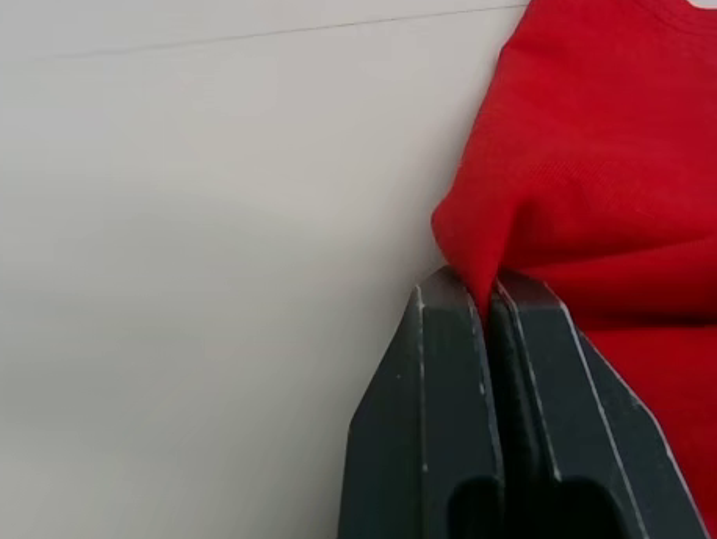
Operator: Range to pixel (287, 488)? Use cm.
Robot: roughly 8.3 cm
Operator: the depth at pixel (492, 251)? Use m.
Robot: roughly 0.090 m
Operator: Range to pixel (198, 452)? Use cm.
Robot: roughly 8.6 cm
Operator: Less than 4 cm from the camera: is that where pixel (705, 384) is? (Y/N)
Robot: N
